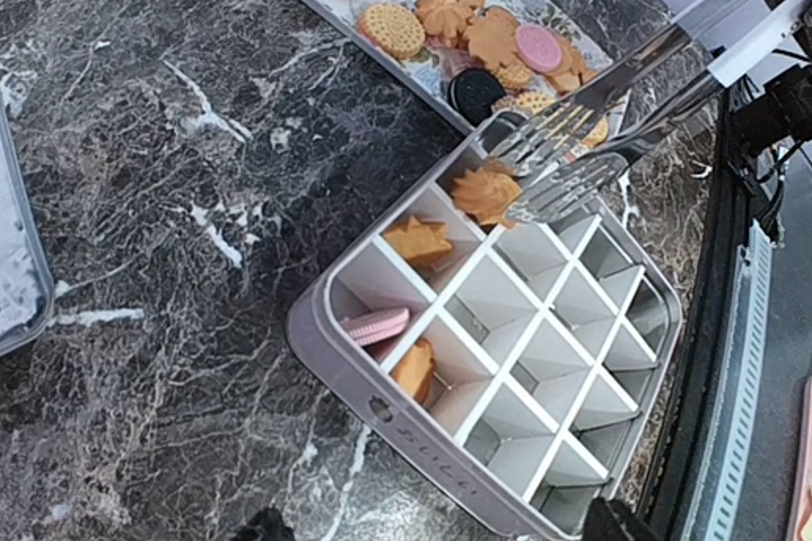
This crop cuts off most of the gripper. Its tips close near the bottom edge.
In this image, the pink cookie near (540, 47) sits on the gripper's right.
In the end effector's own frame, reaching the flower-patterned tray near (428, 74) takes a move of 0.5 centimetres left, 4.9 centimetres up and 31.4 centimetres forward.
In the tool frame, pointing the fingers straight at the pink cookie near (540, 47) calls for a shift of 8.3 centimetres right and 6.7 centimetres up.
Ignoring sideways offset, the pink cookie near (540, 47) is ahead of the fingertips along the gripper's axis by 36.9 centimetres.
